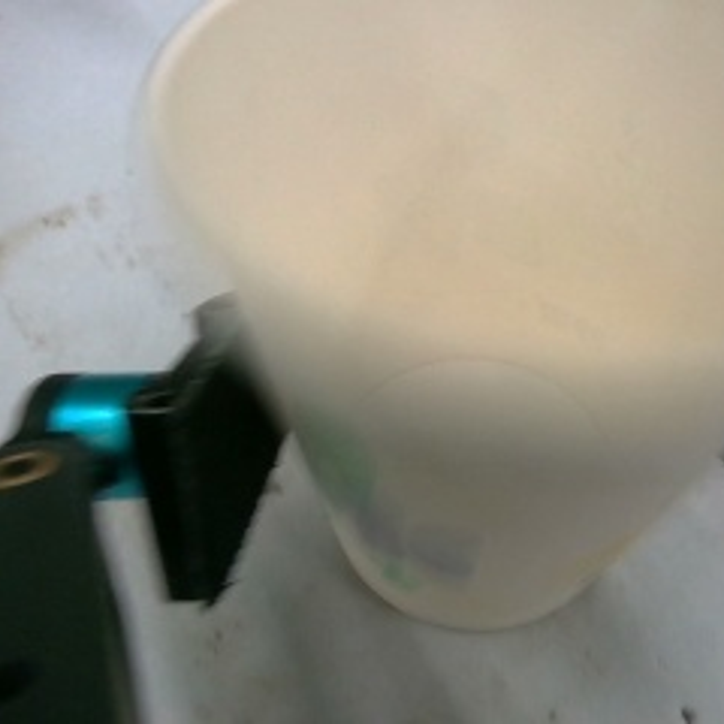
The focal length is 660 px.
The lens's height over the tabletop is 11.6 cm.
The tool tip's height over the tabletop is 2.0 cm.
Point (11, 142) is 0.0 cm above the tabletop.
